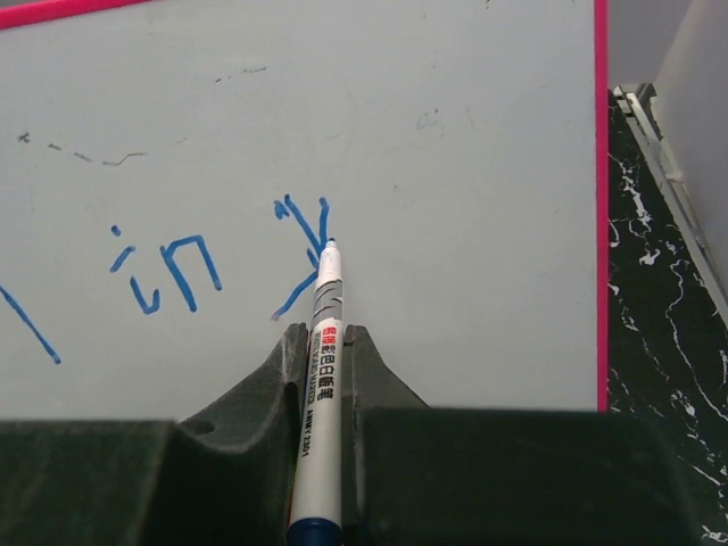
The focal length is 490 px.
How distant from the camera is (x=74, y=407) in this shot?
0.210 meters

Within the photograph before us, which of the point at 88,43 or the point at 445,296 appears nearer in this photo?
the point at 88,43

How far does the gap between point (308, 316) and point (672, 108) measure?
0.511 m

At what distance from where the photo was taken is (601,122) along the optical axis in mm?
217

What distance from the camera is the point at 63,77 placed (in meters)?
0.168

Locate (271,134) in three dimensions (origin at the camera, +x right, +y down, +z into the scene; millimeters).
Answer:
(-36, -54, 191)

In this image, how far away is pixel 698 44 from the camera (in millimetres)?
483

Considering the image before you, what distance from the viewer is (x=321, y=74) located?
18.8cm

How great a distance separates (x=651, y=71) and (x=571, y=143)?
1.422 feet

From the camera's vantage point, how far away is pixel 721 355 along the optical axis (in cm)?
37.2

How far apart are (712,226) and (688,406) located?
0.205 metres

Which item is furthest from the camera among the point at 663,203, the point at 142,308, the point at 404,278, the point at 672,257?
the point at 663,203

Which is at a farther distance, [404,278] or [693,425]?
[693,425]

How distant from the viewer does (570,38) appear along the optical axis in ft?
0.674

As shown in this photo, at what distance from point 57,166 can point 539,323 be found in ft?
0.718

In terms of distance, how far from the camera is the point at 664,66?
54.2 centimetres

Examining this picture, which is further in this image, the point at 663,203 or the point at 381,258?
the point at 663,203

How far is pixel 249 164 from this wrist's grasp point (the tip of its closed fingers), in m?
0.083

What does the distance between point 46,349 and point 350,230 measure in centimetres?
13.5

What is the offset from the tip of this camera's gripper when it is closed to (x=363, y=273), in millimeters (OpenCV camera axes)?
(10, -19, 70)

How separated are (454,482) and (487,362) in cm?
22.5

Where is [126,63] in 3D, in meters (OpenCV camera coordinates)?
(-0.084, -0.074, 0.171)

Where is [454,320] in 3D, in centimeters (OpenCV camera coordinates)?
(4.3, 2.2, 23.5)

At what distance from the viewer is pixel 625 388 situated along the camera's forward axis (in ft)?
1.172

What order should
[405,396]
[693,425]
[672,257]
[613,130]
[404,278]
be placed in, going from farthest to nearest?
1. [613,130]
2. [672,257]
3. [693,425]
4. [404,278]
5. [405,396]

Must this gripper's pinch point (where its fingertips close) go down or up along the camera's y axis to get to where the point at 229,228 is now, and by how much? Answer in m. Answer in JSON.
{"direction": "up", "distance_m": 0.037}

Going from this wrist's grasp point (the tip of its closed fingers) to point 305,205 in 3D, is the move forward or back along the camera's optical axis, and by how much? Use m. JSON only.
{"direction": "forward", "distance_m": 0.055}
